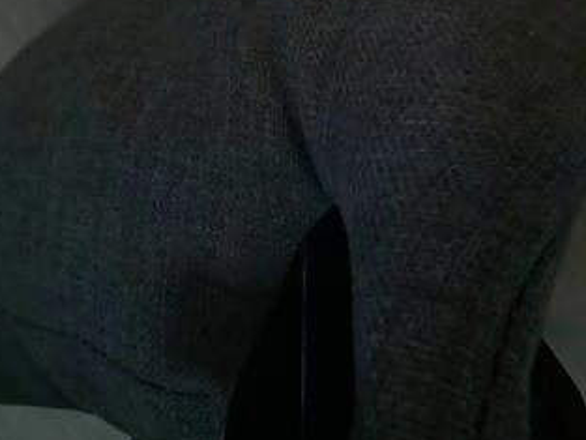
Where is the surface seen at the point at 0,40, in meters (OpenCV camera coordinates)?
(-0.250, -0.153, 0.641)

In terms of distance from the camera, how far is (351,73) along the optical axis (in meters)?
0.095

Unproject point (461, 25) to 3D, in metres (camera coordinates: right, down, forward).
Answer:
(0.020, -0.023, 0.089)

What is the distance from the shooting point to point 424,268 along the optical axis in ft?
0.241

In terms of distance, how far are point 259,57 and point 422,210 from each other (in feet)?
0.157

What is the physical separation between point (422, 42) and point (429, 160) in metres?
0.018

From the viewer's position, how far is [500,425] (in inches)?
2.71

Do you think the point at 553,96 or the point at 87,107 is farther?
the point at 87,107

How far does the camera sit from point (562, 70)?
8.6cm

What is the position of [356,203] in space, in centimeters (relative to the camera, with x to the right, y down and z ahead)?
(0.7, -0.2, 8.4)

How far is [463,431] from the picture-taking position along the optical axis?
68 millimetres

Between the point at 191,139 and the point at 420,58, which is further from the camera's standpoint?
the point at 191,139

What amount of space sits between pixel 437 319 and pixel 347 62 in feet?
0.129

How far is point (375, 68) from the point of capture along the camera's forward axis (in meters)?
0.092

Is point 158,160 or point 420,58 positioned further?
point 158,160

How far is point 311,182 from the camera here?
0.358 ft

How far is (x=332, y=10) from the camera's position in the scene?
10.5cm

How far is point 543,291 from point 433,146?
0.060ft

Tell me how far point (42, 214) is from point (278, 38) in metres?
0.057

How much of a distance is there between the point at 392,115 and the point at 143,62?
0.203 ft

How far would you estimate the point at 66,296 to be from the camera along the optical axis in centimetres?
13.4
